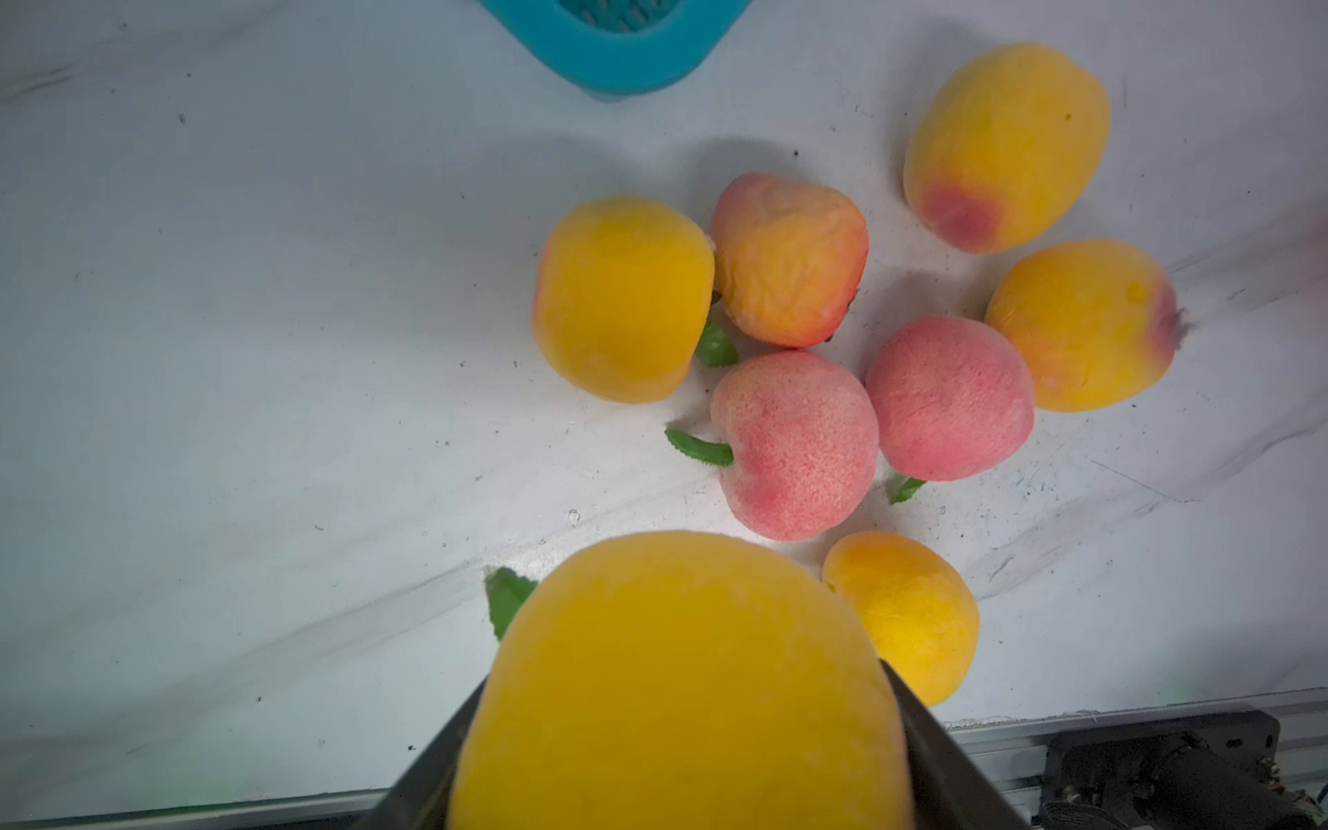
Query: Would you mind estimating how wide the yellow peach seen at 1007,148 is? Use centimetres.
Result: 7.3 centimetres.
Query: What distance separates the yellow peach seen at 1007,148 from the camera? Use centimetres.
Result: 19.1 centimetres.
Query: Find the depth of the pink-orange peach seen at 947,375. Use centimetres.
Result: 20.5 centimetres.
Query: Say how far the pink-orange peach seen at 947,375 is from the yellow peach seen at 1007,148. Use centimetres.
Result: 8.9 centimetres.
